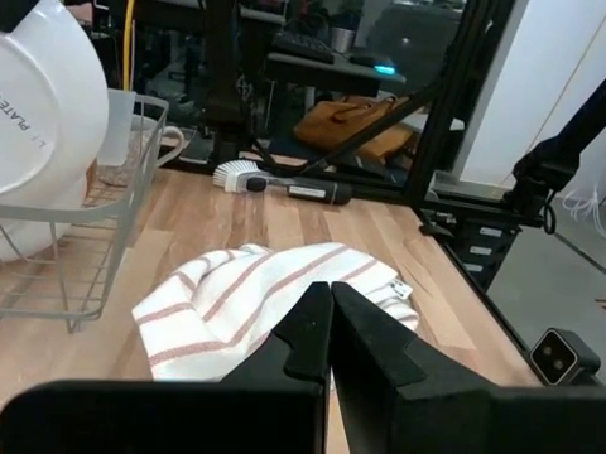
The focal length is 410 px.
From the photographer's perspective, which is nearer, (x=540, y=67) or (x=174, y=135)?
(x=174, y=135)

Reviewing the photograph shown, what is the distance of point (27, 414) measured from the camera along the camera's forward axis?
0.03m

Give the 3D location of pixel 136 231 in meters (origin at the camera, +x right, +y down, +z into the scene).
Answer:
(-0.218, 0.006, 0.524)

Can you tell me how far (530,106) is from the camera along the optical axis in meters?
3.33

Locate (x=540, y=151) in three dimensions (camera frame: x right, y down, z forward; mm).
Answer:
(469, -148, 829)

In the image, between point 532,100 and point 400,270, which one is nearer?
point 400,270

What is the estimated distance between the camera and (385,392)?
6.1 centimetres

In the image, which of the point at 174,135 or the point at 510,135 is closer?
the point at 174,135

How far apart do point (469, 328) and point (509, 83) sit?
11.019 feet

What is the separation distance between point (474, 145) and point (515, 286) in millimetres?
1611

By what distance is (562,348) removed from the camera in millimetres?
411

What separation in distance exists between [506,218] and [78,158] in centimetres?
77.5

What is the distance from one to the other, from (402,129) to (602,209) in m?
3.11

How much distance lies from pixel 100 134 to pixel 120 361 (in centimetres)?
19.2

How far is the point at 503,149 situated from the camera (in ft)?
11.47

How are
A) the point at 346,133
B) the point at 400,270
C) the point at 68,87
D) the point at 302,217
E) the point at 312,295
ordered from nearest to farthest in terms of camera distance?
the point at 312,295
the point at 68,87
the point at 400,270
the point at 302,217
the point at 346,133

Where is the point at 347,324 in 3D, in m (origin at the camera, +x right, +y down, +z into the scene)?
(0.009, 0.019, 0.081)

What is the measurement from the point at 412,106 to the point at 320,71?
372mm

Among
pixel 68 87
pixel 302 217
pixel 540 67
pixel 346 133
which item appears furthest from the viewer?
pixel 540 67

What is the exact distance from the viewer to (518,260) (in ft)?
8.53

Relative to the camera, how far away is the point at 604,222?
3.57 m

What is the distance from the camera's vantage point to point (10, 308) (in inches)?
14.14

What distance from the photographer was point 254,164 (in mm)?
719
